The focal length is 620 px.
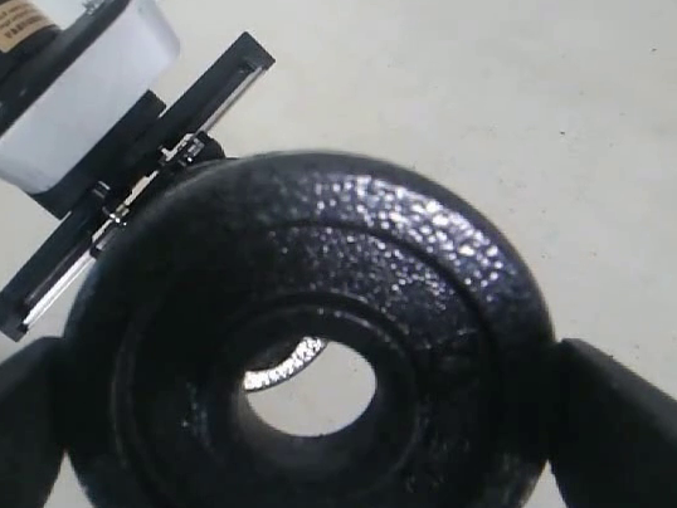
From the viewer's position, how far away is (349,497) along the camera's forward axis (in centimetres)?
11.1

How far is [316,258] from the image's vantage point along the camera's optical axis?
0.322 ft

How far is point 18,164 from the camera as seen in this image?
7.43 inches

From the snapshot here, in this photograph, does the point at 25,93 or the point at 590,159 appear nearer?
the point at 25,93

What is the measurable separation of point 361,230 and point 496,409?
0.125 feet

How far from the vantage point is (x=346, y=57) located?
566 millimetres

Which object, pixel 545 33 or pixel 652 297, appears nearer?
pixel 652 297

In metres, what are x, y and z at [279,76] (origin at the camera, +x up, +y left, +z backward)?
(0.176, 0.058, -0.602)

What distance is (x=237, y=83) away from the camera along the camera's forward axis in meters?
0.274

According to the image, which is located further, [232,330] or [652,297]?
[652,297]

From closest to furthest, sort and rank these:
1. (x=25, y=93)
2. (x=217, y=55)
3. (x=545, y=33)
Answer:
(x=25, y=93) < (x=545, y=33) < (x=217, y=55)

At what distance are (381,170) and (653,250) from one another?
10.88 inches

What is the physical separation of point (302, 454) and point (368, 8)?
0.561 metres

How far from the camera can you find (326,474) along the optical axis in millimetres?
112

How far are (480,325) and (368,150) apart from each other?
38.3cm

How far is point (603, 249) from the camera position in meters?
0.338

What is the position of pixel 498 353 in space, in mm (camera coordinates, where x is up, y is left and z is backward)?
(-16, -26, -103)

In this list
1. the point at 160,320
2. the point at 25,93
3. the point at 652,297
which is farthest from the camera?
the point at 652,297

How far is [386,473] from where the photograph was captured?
110 millimetres

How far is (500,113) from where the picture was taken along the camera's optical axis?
0.432 m

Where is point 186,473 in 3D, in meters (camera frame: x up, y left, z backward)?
(-0.038, 0.026, -0.109)

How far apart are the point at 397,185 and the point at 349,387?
278 mm

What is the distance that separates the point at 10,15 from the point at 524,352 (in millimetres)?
235
